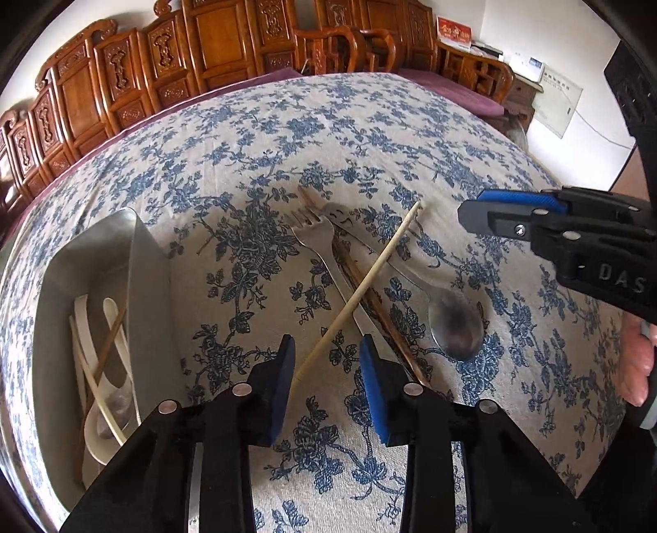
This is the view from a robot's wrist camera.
How far is the pale chopstick at pixel (372, 273) located from the pale rectangular holder at pixel (148, 279) (metres)? Roughly is fine. Digits only. 0.15
Okay, the pale rectangular holder at pixel (148, 279) versus the point at (529, 252): which one's closer to the camera? pale rectangular holder at pixel (148, 279)
Of the point at (419, 379) and the pale chopstick at pixel (372, 273), which has the smaller depth? point at (419, 379)
From the camera's viewpoint, is the steel fork at pixel (316, 242) closer in than the point at (473, 178)? Yes.
Estimate depth: the steel spoon at pixel (454, 326). (in metres) Roughly is fine. Digits only. 0.15
Say the depth of the dark brown chopstick at pixel (372, 297). (in metres) Roughly is fine. Digits only. 0.16
Compare the depth of the point at (320, 285) and the point at (255, 87). Which is farther? point at (255, 87)
In this picture, how far from the camera is the point at (175, 286) (metres)? Roughly is fine. Digits only. 0.17
